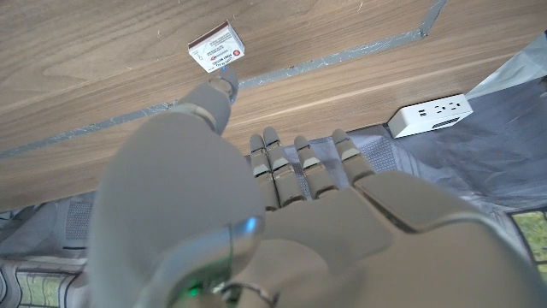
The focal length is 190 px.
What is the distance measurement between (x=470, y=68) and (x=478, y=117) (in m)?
0.173

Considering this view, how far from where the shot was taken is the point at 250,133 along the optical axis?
1.432 ft

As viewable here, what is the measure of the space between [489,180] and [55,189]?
107.5cm

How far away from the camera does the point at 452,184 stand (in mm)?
400

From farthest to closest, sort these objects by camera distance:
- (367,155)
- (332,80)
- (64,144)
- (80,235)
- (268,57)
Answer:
(80,235) → (367,155) → (64,144) → (332,80) → (268,57)

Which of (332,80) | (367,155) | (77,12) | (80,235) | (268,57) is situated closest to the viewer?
(77,12)

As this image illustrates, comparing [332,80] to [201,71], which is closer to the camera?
[201,71]

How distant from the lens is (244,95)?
1.033 ft

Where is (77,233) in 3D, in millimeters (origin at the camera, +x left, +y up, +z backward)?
(583, -208, -578)

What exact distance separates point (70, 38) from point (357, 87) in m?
0.395

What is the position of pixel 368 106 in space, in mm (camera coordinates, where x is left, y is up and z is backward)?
(-217, 104, -414)

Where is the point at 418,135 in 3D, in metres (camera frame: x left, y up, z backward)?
(-0.375, 0.053, -0.477)

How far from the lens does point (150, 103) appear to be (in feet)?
0.969

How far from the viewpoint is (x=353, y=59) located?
0.283m

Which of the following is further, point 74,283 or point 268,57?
point 74,283

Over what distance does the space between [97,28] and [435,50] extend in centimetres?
44.3

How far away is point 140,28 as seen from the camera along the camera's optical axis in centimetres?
19.6

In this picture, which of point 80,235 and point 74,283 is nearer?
point 74,283

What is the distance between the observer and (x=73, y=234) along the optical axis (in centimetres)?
57.8

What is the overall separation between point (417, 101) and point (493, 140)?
0.195 metres

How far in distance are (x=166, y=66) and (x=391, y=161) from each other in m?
0.494

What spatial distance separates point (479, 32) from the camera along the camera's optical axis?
10.92 inches

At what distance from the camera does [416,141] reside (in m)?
0.468
